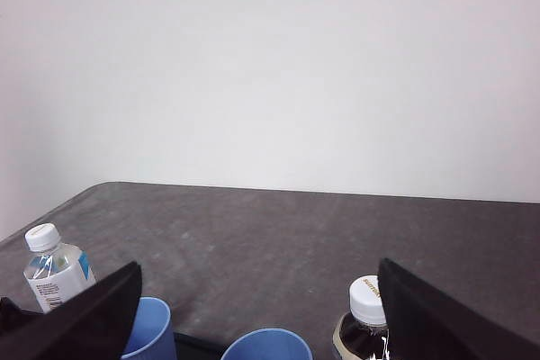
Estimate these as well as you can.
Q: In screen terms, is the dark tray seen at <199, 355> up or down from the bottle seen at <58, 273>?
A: Down.
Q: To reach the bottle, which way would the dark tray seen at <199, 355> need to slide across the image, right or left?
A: Left.
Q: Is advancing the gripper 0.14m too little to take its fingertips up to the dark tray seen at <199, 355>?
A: Yep.
